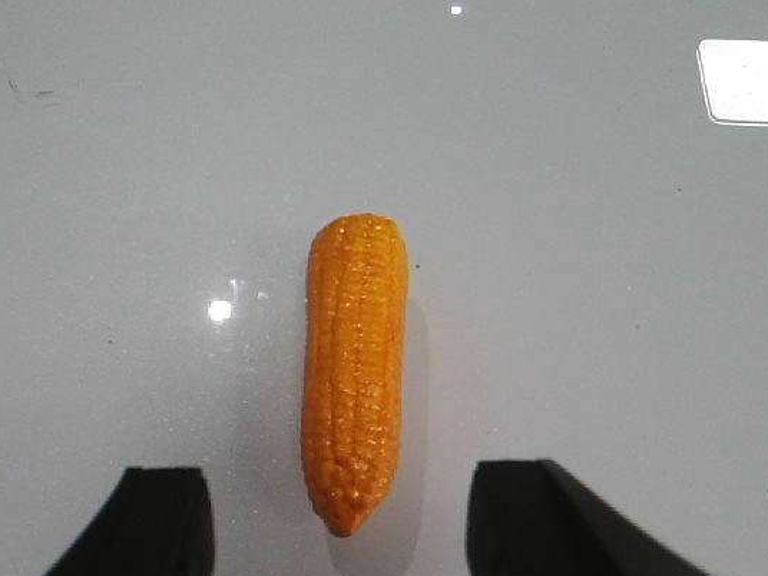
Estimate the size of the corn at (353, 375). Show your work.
Physical size: about 13.2 cm
Endpoints: (348, 535), (359, 216)
Size in pixels = sqrt((359 - 348)^2 + (535 - 216)^2) = 319 px
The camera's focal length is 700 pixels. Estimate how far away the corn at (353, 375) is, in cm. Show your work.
Distance = focal length * physical size / size in pixels = 700 * 13.2 / 319 = 29.0 cm
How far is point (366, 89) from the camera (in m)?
0.40
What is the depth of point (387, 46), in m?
0.41
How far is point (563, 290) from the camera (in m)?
0.33
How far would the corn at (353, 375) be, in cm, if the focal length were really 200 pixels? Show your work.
Distance = focal length * physical size / size in pixels = 200 * 13.2 / 319 = 8.3 cm
